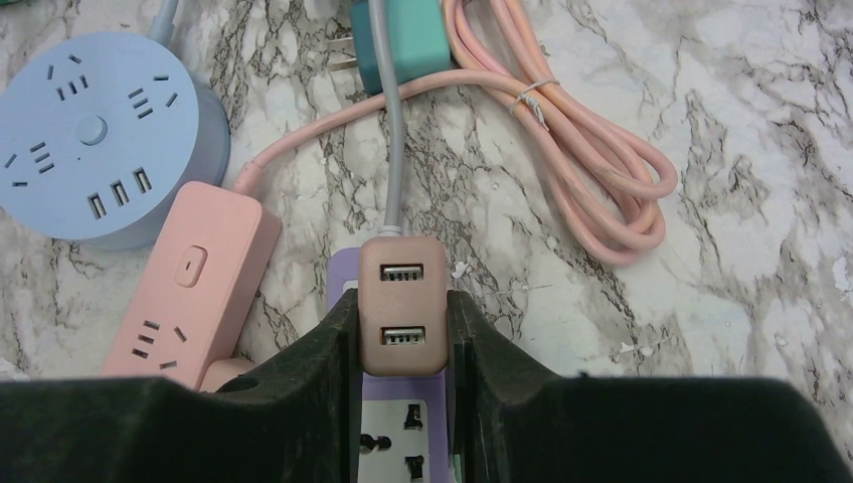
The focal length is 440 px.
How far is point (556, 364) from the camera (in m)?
0.204
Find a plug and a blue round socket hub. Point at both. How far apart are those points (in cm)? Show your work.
Plug: pixel (400, 261), depth ≈ 12.7 cm
Blue round socket hub: pixel (114, 126), depth ≈ 20.8 cm
Difference in the image plane ≈ 15.7 cm
Depth difference = 20.8 - 12.7 = 8.1 cm
Straight-line distance = √(difference in the image plane² + depth difference²) = √(15.7² + 8.1²) = 17.7 cm
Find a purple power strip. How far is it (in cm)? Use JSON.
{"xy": [380, 387], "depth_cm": 17.6}
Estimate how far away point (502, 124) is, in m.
0.227
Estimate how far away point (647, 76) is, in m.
0.228
